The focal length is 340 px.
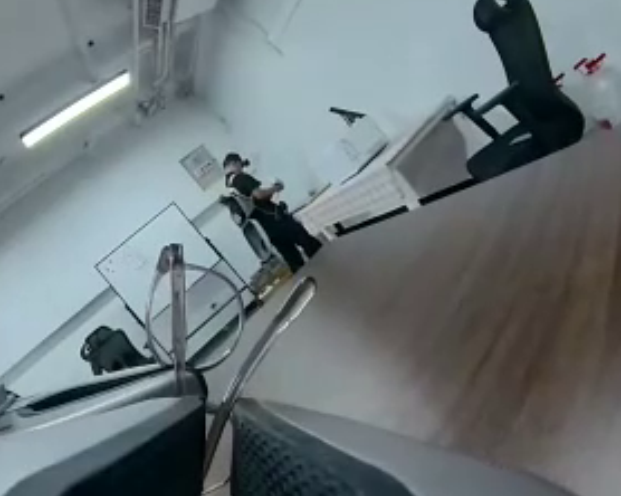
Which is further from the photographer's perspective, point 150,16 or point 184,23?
point 184,23

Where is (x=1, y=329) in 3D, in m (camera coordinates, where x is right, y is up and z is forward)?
(-3.674, -1.064, 2.958)

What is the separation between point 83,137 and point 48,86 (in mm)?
998

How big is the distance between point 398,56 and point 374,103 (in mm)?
494

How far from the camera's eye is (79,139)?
335.2 centimetres

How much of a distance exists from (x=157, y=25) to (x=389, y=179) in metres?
2.497

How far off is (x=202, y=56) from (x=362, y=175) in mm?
3105

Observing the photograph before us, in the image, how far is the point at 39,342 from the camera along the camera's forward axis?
124.90 inches

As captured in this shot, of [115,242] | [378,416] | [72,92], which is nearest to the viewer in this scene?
[378,416]

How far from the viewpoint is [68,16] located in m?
2.101

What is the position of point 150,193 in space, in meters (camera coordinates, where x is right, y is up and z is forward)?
(-2.056, 0.724, 4.026)

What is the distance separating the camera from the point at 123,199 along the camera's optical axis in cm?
385.7

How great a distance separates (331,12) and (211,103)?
2.591m

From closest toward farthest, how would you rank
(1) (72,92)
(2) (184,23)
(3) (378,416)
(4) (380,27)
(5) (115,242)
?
(3) (378,416) → (4) (380,27) → (1) (72,92) → (2) (184,23) → (5) (115,242)

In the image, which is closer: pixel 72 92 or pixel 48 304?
pixel 72 92

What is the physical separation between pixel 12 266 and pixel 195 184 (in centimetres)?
265.2

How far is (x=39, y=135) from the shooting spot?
7.413 feet

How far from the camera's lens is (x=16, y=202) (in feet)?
10.495

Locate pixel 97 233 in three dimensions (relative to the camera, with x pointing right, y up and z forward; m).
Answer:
(-2.639, 0.175, 3.660)

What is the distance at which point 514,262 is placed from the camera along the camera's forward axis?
414 mm

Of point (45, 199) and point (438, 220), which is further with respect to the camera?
point (45, 199)

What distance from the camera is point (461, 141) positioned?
8.201ft

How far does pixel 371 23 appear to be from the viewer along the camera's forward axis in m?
2.302
